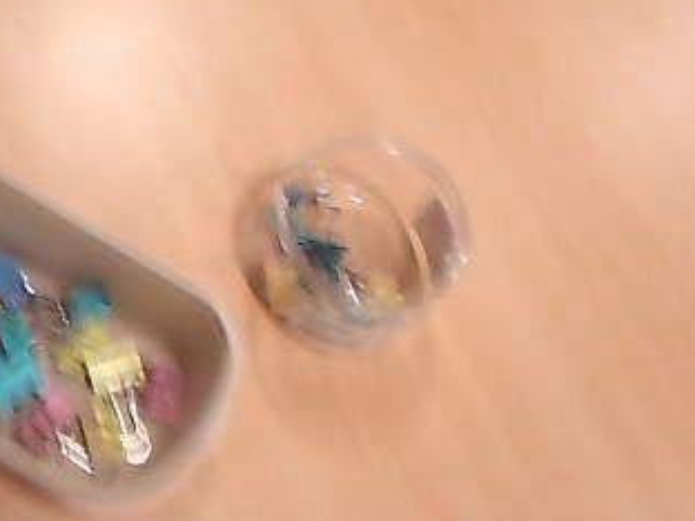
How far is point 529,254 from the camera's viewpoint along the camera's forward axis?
0.591 meters

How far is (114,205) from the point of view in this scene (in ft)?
1.731

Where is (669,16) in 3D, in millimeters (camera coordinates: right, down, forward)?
(215, -165, 702)

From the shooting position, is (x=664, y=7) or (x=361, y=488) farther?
(x=664, y=7)

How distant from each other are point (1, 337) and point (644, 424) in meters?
0.339

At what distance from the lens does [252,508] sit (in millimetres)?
486

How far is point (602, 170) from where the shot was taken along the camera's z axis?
63.2 centimetres

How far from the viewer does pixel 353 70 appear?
60.9cm

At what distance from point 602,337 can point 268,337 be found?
0.190m

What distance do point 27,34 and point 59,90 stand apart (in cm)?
4.1

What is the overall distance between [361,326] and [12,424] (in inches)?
7.30

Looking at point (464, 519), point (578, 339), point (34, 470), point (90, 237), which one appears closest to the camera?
point (34, 470)

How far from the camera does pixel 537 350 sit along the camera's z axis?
0.567m

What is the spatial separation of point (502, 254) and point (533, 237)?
0.080 feet

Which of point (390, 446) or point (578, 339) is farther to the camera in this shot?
point (578, 339)

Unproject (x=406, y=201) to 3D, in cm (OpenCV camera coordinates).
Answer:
(3.3, -3.4, 58.2)

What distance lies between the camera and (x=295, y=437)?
1.665 feet

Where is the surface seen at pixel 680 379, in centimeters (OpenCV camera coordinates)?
(18.1, 6.4, 58.5)

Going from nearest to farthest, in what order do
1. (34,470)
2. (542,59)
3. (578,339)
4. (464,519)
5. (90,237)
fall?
(34,470)
(90,237)
(464,519)
(578,339)
(542,59)

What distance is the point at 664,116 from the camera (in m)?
0.665

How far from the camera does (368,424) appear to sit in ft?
1.711

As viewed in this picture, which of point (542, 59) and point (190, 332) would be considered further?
point (542, 59)

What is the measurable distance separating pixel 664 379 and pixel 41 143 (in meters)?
0.363
